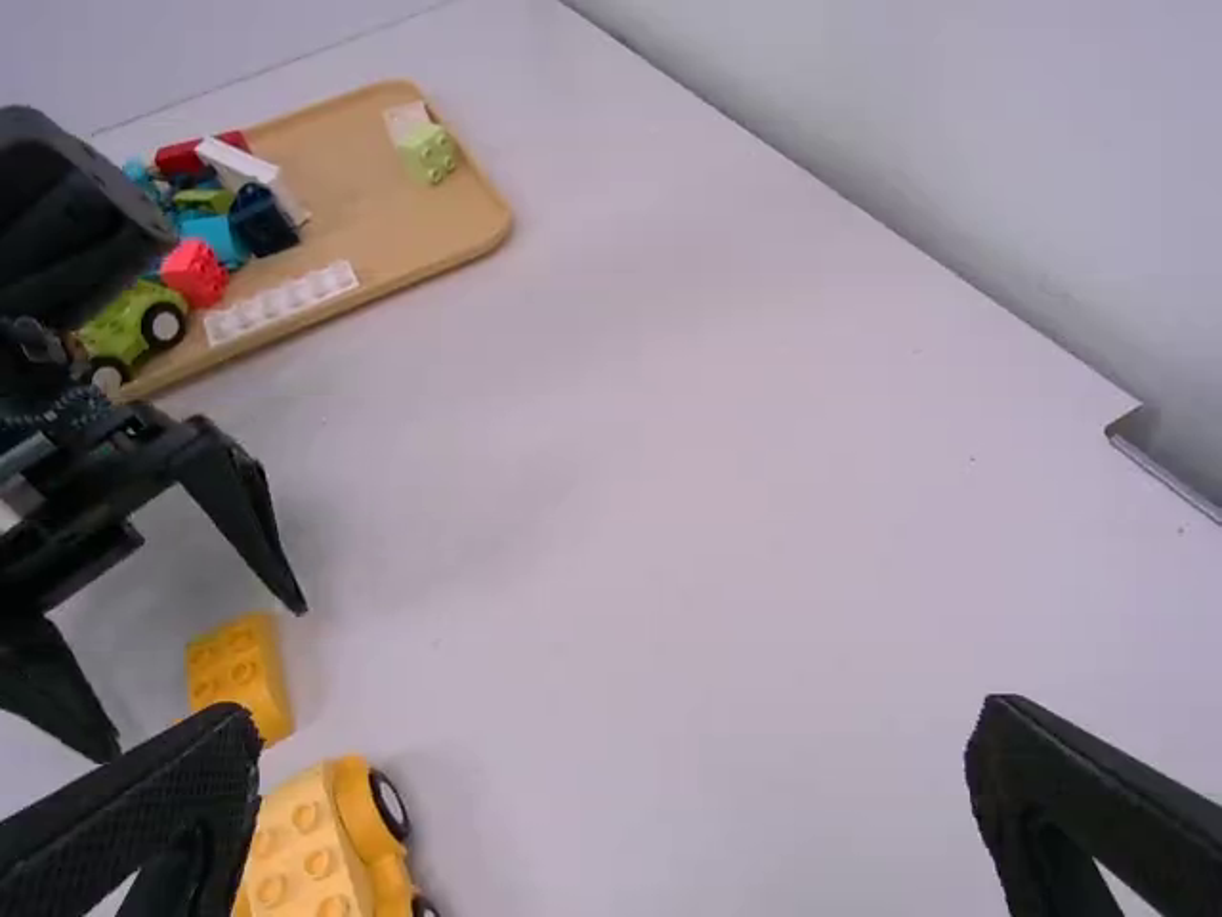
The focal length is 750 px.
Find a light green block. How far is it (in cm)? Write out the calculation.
Pixel: (430, 153)
Edges: (408, 171), (449, 136)
Size in pixels = sqrt((449 - 408)^2 + (171 - 136)^2) = 54 px
Physical size ≈ 3.8 cm
Distance from the camera = focal length * physical size / size in pixels = 750 * 3.8 / 54 = 52.8 cm
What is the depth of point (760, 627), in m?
0.311
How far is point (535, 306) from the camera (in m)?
0.450
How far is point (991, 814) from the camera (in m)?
0.090
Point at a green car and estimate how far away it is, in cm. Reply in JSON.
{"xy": [142, 323], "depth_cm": 44.9}
